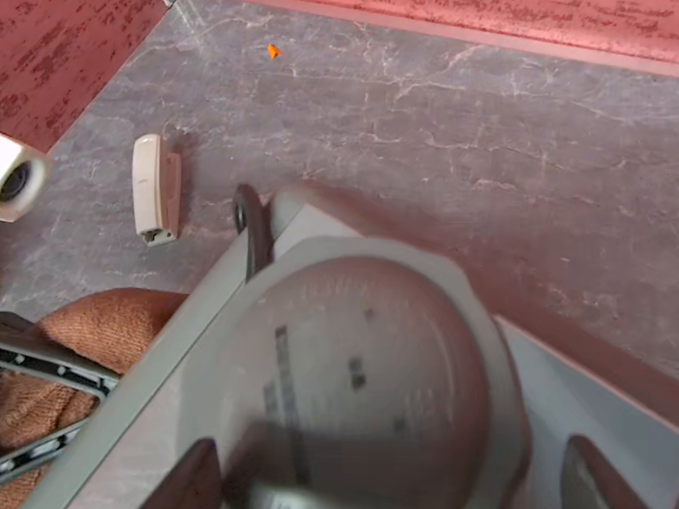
Of the spot at (467, 235) and the spot at (319, 72), which is a longer way from the camera? The spot at (319, 72)
How far into the scene is the spot at (412, 206), counting from the camera? Spell it out. Four hundred ninety-eight millimetres
How far does the spot at (147, 200) lie from the point of view of this shot? Spell it out. Five hundred thirty-two millimetres
depth of the spot at (243, 17)
Spell it out. Six hundred eighty-five millimetres
Given 270 millimetres, is the spot at (546, 480) nearer the camera than that? Reply YES or NO. YES
How far is the spot at (467, 235) to the spot at (412, 206)? Spell it out. Fifty-nine millimetres
What is the distance between the camera and the spot at (673, 109)? Spell it out. Four hundred sixty-seven millimetres
